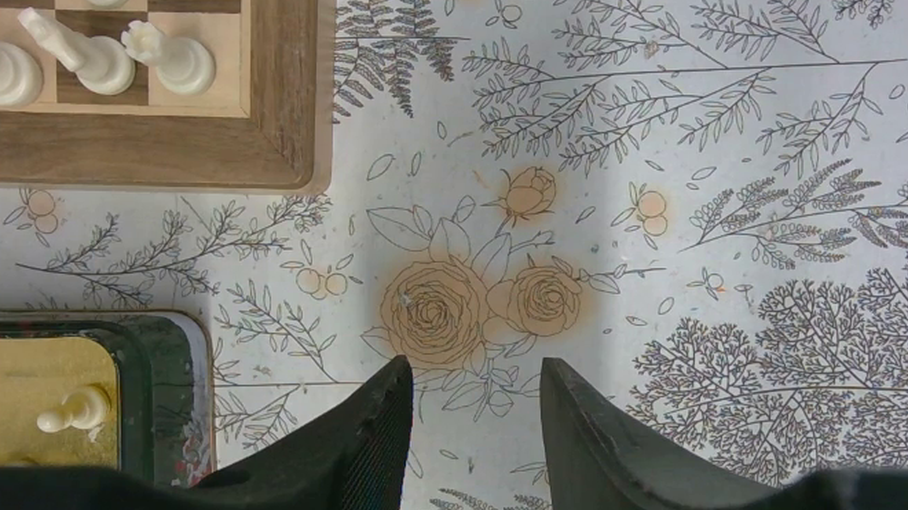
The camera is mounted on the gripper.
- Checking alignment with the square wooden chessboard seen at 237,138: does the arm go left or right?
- Left
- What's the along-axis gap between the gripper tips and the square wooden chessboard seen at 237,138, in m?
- 0.084m
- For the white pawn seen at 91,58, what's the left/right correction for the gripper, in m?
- Left by 0.117m
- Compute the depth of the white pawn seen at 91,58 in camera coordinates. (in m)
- 0.179m
